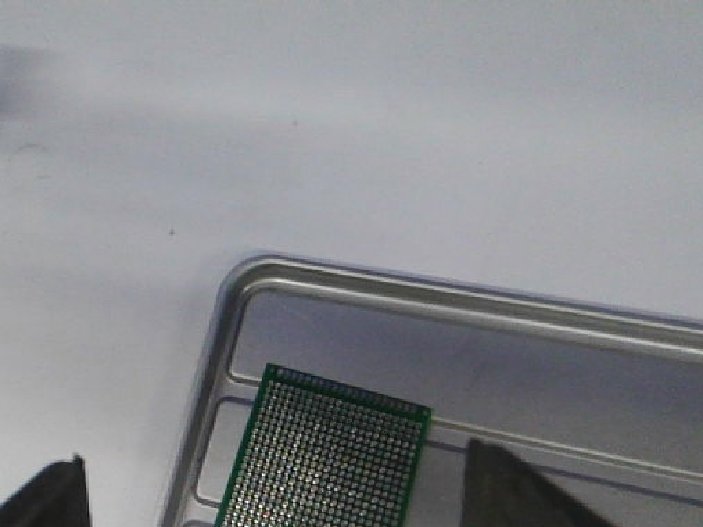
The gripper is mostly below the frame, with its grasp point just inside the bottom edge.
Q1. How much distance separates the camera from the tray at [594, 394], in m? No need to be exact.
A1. 0.23 metres

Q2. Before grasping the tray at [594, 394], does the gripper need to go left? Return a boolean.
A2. false

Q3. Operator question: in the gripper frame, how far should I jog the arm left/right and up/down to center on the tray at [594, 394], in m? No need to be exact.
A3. right 0.11 metres, down 0.03 metres

